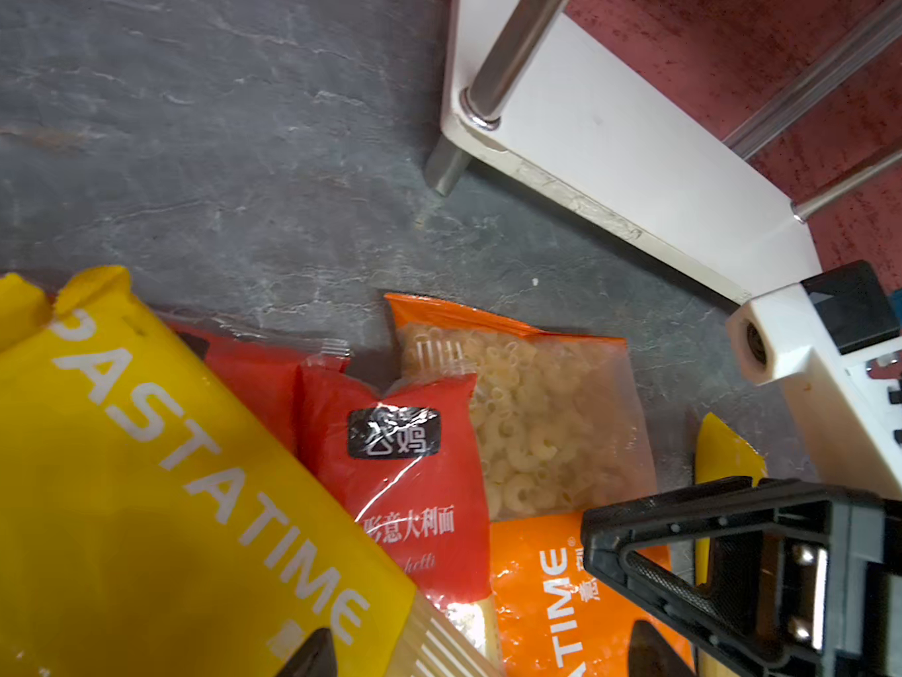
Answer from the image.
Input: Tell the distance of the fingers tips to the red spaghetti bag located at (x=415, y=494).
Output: 0.110 m
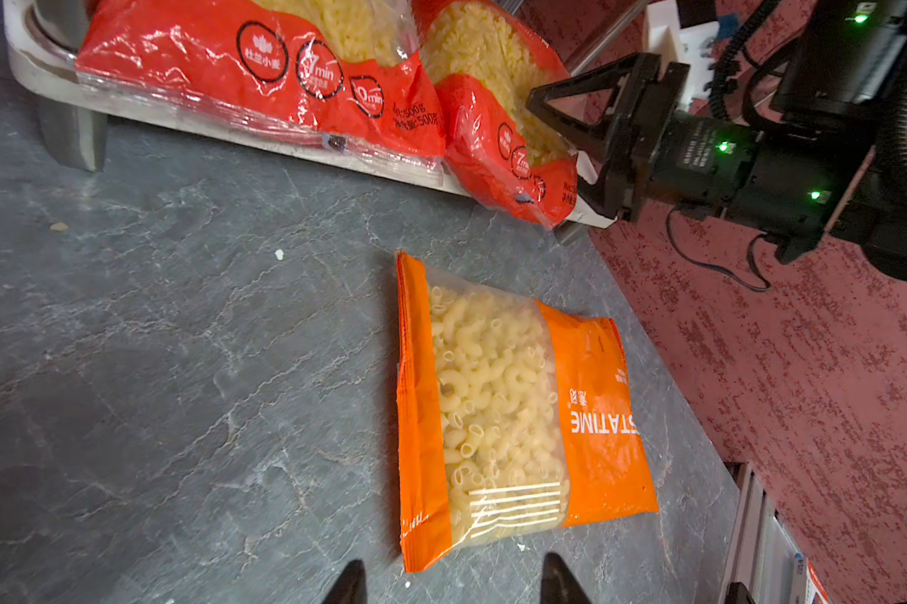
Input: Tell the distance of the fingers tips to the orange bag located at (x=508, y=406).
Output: 0.200 m
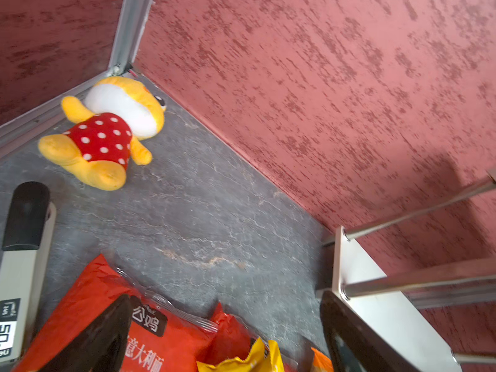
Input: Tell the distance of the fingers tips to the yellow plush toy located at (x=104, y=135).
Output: 0.268 m
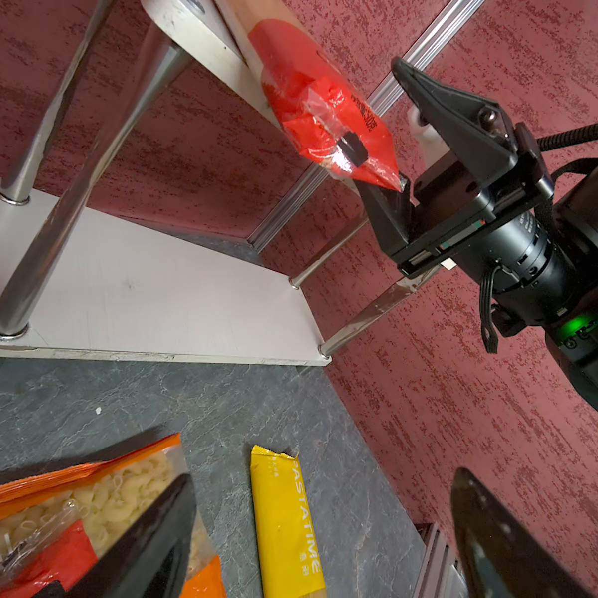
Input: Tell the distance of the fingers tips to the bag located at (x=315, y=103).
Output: 0.147 m
